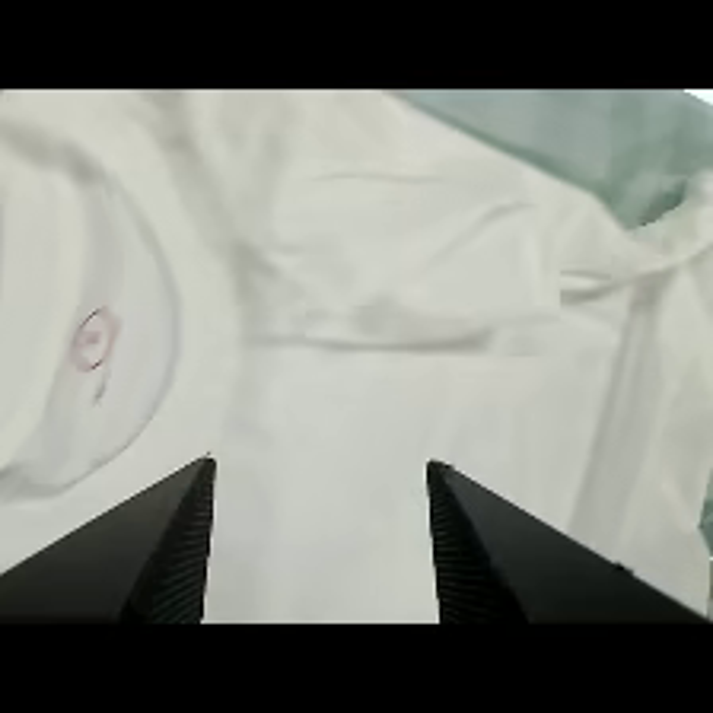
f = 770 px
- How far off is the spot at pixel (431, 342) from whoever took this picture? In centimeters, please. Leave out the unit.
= 41.9
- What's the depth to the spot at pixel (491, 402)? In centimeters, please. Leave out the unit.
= 46.2
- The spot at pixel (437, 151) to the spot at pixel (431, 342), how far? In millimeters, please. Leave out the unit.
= 101
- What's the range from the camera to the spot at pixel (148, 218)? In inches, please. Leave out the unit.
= 11.8
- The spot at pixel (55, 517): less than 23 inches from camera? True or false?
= true
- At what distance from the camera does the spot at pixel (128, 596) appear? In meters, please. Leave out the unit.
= 0.073
